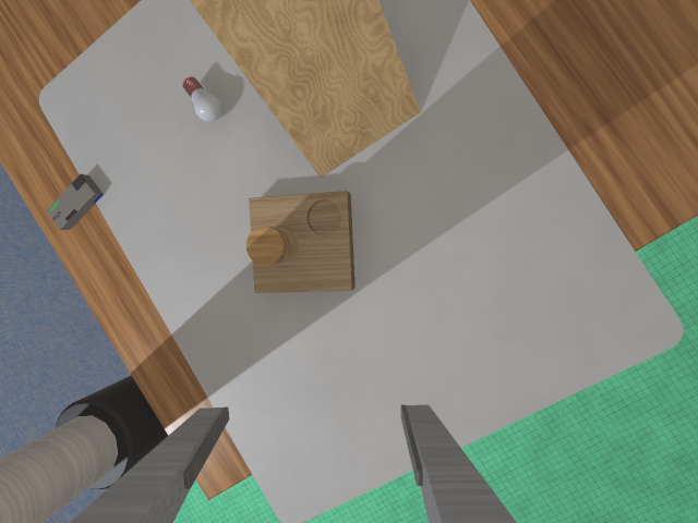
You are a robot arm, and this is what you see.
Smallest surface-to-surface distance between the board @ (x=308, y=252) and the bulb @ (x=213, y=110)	78 millimetres
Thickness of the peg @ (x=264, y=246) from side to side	29 millimetres
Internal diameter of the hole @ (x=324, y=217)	29 millimetres
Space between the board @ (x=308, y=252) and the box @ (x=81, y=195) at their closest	160 millimetres
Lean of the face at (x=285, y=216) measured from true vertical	90 degrees
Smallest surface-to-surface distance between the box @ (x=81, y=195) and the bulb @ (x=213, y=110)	128 millimetres
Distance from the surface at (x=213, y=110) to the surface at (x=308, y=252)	147 millimetres
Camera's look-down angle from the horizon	80 degrees
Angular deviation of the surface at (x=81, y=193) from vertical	90 degrees
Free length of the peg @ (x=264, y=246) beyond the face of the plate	34 millimetres
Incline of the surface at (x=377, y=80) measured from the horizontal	48 degrees
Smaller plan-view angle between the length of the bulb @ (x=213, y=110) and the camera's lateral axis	52 degrees
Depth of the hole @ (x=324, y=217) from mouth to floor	5 millimetres
